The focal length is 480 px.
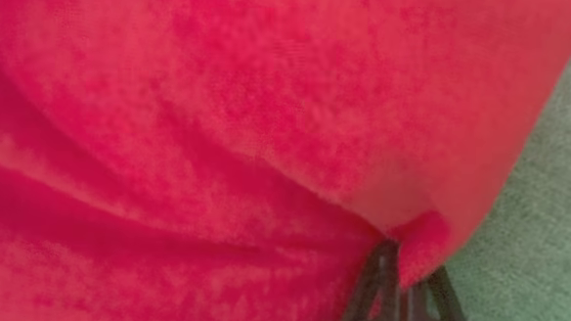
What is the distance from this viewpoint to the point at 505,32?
0.249 ft

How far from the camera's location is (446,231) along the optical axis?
0.267ft

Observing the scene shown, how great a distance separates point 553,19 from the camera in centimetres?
7.7

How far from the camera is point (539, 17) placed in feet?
0.253

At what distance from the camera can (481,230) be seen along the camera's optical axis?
3.37 inches

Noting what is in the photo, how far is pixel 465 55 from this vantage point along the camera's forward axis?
7.7 centimetres

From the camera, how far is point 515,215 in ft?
0.271

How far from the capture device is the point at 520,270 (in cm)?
8.3

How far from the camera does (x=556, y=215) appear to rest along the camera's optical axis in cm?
8.0

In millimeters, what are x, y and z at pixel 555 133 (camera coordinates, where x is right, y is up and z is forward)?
(48, 5, 79)
